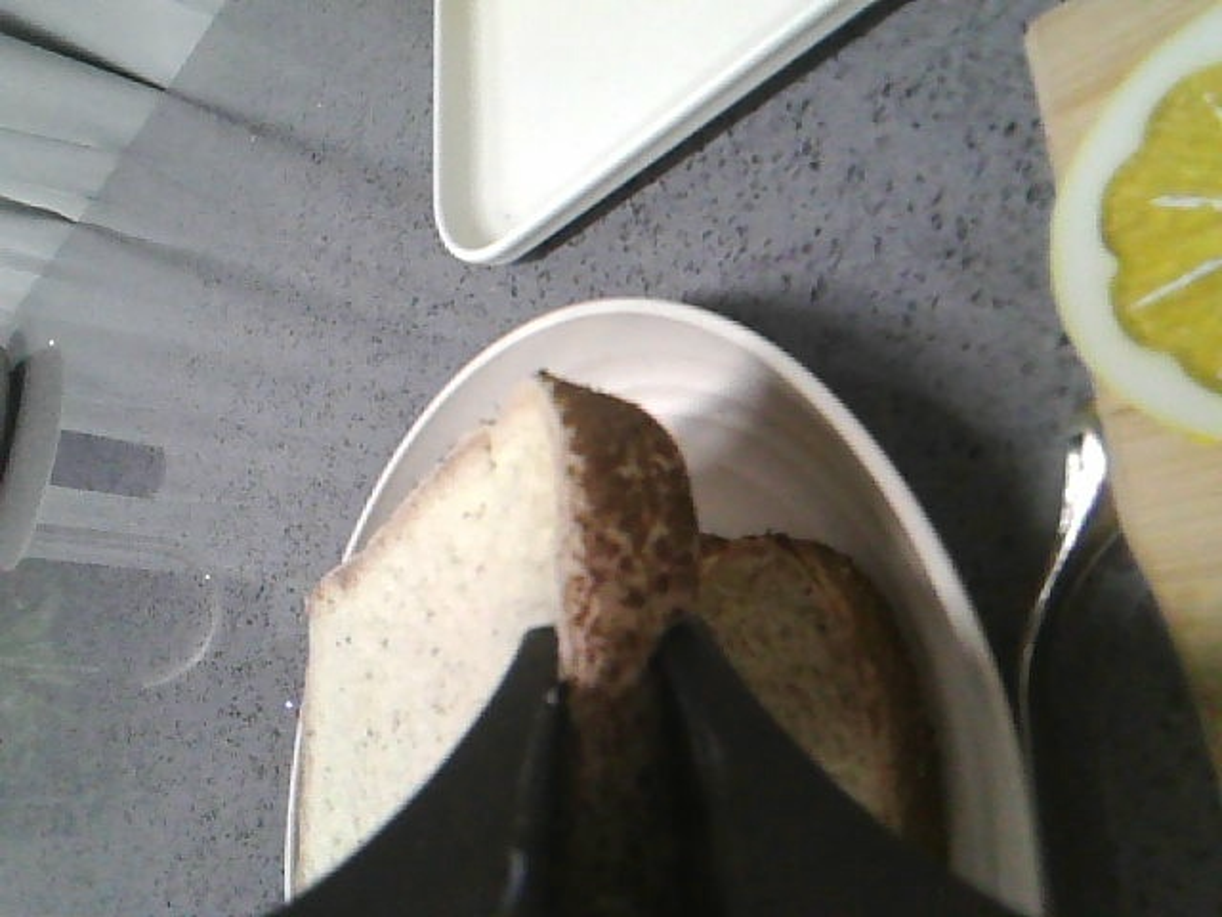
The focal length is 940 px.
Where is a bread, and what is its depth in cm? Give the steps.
Location: (799, 621)
Edges: (735, 539), (940, 802)
Size in the image = sqrt((940 - 735)^2 + (802 - 539)^2) = 333 px
True size ≈ 4.7 cm
Depth = focal length * true size / size in the image = 940 * 4.7 / 333 = 13.3 cm
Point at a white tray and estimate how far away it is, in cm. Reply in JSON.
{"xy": [562, 96], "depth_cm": 26.7}
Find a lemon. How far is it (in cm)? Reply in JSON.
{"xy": [1138, 195], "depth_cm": 12.3}
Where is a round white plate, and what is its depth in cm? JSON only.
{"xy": [778, 453], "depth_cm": 16.7}
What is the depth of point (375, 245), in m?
0.34
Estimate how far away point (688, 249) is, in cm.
21.4
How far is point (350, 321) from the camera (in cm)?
34.3
